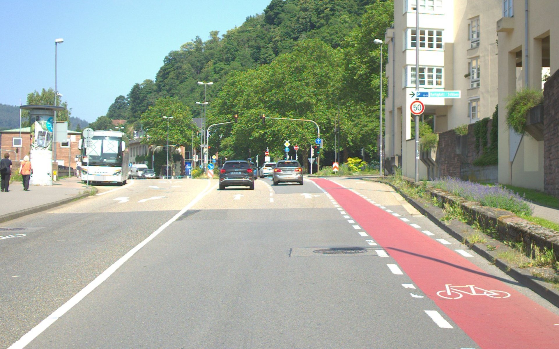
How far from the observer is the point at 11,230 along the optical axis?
22.0m

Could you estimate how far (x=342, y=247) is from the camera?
53.5 ft

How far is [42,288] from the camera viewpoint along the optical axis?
11.9 m

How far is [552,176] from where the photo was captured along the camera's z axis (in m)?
34.5

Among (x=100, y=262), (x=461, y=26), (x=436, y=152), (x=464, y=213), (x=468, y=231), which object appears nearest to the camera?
(x=100, y=262)

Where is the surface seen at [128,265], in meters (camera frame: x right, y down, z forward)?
(-2.11, 1.33, 14.14)

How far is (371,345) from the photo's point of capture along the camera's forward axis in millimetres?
8127

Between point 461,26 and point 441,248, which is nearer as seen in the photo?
point 441,248

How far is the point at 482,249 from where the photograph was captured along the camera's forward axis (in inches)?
610

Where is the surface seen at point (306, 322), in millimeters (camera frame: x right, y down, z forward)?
(263, 1381, 9164)

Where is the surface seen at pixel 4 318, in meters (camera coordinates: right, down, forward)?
(-2.65, 1.42, 9.68)

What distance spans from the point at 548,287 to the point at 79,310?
5.08 meters

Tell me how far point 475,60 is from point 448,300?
61.1 meters

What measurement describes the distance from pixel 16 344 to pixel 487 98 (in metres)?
61.0

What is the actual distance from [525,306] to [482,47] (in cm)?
5875

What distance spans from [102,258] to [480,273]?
19.3 ft

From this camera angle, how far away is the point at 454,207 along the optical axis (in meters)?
23.1

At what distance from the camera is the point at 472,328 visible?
894cm

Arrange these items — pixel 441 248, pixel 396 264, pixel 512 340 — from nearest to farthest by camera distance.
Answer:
pixel 512 340 < pixel 396 264 < pixel 441 248

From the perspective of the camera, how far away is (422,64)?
7130 centimetres

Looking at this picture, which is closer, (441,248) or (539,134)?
(441,248)

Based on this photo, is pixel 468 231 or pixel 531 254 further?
pixel 468 231

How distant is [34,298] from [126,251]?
5.39 m
